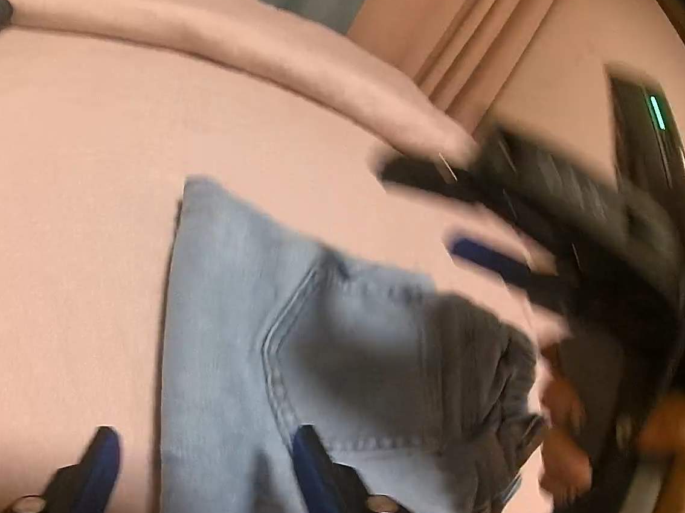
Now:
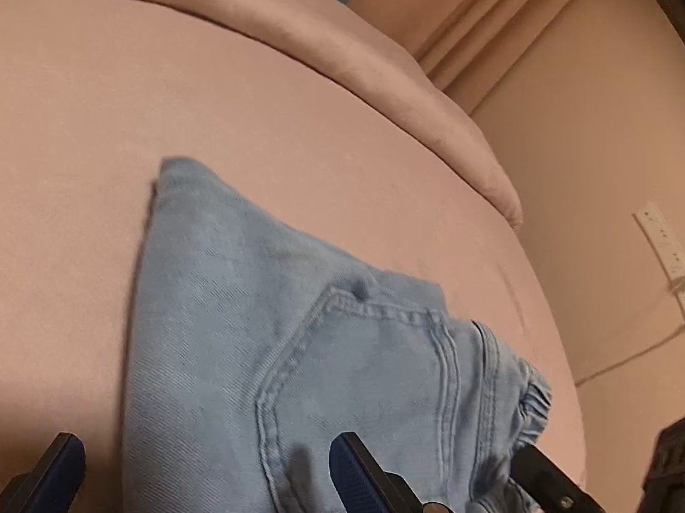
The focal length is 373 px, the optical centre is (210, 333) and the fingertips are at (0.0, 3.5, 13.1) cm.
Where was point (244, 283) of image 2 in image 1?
[250, 264]
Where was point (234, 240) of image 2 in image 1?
[242, 233]
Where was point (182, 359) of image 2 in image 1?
[203, 324]
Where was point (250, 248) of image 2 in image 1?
[254, 238]
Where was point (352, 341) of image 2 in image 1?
[339, 308]
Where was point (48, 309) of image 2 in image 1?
[99, 295]
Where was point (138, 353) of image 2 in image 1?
[170, 323]
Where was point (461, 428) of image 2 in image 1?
[446, 378]
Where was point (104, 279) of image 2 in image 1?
[141, 273]
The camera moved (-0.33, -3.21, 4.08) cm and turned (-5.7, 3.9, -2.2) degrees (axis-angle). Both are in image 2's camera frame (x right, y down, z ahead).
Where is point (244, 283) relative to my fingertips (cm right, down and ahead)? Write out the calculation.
Same point in image 1: (250, 264)
Lens distortion: small
Without the rotation = (250, 264) rotated by (5.7, -3.9, 2.2) degrees = (228, 226)
Parallax in y = 226 - 283 = -57 px
Pixels from centre = 226 - 333 = -107 px
Depth = (focal length · move down - pixels from centre · move ahead) / parallax = (373 · (-3.21) - (-107) · 4.08) / (-57) = (-1197.33 - (-436.56)) / (-57) = -760.77 / (-57) = 13.3 cm
Right of the camera = (x - centre x) · depth / focal length = (244 - 210) · 13.3 / 373 = 1.2 cm
Down from the camera = (y - centre y) · depth / focal length = (283 - 333) · 13.3 / 373 = -1.8 cm
Offset = (right, down, depth) - fingertips = (1.2, -1.8, 13.3) - (0.0, 3.5, 13.1) = (1.2, -5.3, 0.2) cm
Between the fingers? no
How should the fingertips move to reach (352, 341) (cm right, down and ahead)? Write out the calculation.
Same point in image 1: (339, 308)
Lens distortion: small
Without the rotation = (339, 308) rotated by (5.7, -3.9, 2.2) degrees = (314, 276)
Parallax in y = 276 - 341 = -65 px
Pixels from centre = 276 - 333 = -57 px
Depth = (focal length · move down - pixels from centre · move ahead) / parallax = (373 · (-3.21) - (-57) · 4.08) / (-65) = (-1197.33 - (-232.56)) / (-65) = -964.77 / (-65) = 14.8 cm
Right of the camera ≈ 6.0 cm
Down from the camera ≈ 0.3 cm
Offset = (right, down, depth) - fingertips = (6.0, 0.3, 14.8) - (0.0, 3.5, 13.1) = (6.0, -3.2, 1.7) cm
Between the fingers? no
